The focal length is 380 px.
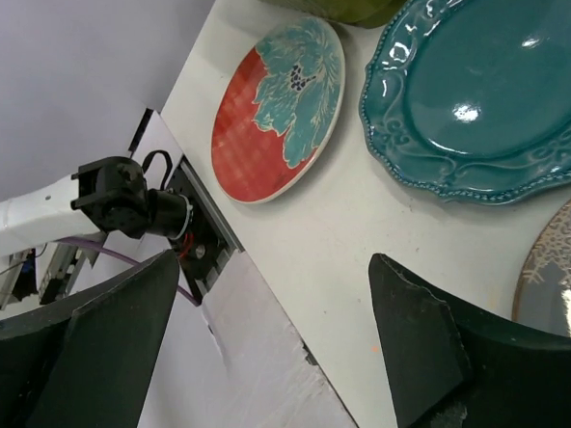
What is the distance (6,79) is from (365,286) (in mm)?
670

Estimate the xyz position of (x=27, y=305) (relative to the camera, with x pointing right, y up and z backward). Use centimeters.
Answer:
(-83.9, -29.6, -121.7)

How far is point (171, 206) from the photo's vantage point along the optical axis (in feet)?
1.662

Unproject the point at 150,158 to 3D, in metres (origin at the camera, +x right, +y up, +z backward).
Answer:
(-0.240, 0.099, -0.677)

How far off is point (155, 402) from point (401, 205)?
1.439 feet

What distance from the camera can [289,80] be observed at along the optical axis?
1.423 feet

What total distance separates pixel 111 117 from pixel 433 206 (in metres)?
0.661

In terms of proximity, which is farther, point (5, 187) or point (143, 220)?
point (5, 187)

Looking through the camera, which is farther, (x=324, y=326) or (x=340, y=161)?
(x=340, y=161)

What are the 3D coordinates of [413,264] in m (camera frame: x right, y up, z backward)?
(0.098, -0.039, -0.288)

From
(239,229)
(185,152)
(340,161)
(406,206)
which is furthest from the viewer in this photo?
(185,152)

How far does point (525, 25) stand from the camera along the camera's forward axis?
259 mm

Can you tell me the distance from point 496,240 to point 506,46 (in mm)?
138

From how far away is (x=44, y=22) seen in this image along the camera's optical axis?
605mm

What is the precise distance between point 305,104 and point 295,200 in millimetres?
103

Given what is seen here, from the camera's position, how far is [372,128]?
31.5cm

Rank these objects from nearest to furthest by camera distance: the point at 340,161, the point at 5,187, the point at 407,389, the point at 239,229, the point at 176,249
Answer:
the point at 407,389
the point at 340,161
the point at 239,229
the point at 176,249
the point at 5,187

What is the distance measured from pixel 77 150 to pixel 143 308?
2.430 ft

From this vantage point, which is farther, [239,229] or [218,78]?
[218,78]

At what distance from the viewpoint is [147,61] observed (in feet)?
2.322

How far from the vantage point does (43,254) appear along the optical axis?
1011mm

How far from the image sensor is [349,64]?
0.387 metres

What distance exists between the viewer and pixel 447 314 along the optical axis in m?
0.084
